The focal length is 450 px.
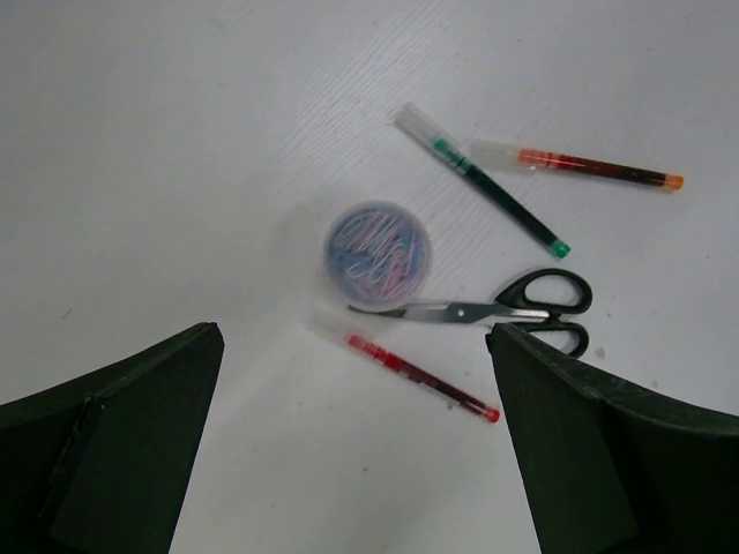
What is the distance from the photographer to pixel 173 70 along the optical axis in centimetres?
27.3

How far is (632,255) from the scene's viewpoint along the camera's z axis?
298mm

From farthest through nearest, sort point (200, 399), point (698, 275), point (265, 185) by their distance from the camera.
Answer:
point (698, 275)
point (265, 185)
point (200, 399)

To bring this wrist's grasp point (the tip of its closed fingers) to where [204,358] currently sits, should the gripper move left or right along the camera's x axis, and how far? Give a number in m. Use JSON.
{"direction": "left", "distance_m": 0.045}

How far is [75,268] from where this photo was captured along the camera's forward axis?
0.279 metres

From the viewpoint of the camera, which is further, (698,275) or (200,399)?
(698,275)

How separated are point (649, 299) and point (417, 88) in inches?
8.16

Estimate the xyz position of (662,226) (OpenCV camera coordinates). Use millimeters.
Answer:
(192, -38, 297)

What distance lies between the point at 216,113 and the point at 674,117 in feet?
0.966

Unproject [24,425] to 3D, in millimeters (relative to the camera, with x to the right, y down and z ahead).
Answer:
(-54, 22, 69)

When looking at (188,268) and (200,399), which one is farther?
(188,268)

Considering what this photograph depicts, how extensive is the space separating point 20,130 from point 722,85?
444mm

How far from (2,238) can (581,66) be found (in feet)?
1.240

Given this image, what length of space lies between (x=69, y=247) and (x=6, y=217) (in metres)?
0.041

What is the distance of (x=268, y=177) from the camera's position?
0.281 metres

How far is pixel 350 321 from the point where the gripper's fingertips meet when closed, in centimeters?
14.1

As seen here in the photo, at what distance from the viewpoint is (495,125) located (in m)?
0.286

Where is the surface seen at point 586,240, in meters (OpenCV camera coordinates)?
(0.140, -0.028, 0.295)

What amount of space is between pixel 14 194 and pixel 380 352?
0.805ft

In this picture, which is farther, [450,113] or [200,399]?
[450,113]

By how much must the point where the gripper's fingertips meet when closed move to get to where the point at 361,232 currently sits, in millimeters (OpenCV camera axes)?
(0, -44, 97)

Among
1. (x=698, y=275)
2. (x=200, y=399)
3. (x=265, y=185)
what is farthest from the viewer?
(x=698, y=275)

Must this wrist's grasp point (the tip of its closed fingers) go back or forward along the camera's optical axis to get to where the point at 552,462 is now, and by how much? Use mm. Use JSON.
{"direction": "back", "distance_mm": 49}

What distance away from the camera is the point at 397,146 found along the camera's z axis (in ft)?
0.931

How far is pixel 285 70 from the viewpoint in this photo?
277 millimetres

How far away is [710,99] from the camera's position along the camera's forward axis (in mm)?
293

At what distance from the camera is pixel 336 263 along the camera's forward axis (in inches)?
9.82
